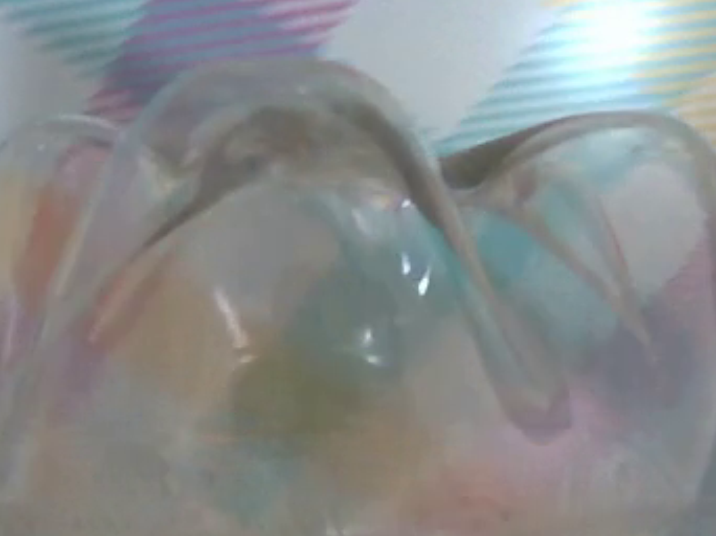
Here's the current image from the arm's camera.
Distance from pixel (84,103) to pixel (248,36) in cm? Roughly is fine. Digits only.
Answer:
10
What depth does the camera see pixel (670,30) at in cm? Roughly is fine. Digits only.
Answer:
45
Is it pixel (392,47) or pixel (639,262) that's farther from the camera?
Answer:
pixel (639,262)
Measure pixel (639,262) to pixel (34,19), straight line. In cm, please. Roughly is fine. Digits only.
Answer:
39
Give the depth of pixel (47,78) relative to the camera. In cm, please. Roughly is fine. Digits only.
Answer:
47
Calculate the distance from pixel (392,47) to pixel (47,78). In cm, please. Roughly is fine. Digits only.
Answer:
19
depth of pixel (248,36)
In cm, please. Roughly is fine. Digits only.
Answer:
45
